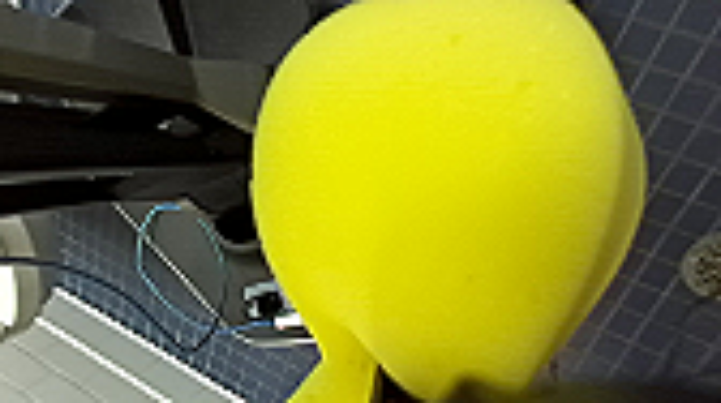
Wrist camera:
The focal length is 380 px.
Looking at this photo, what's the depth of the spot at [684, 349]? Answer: Approx. 64 centimeters.
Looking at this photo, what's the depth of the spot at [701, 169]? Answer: Approx. 57 centimeters.
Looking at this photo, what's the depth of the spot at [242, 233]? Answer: Approx. 45 centimeters.
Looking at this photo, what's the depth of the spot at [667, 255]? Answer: Approx. 61 centimeters.
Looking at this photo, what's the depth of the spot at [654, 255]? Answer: Approx. 62 centimeters.
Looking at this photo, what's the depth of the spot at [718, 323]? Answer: Approx. 62 centimeters.
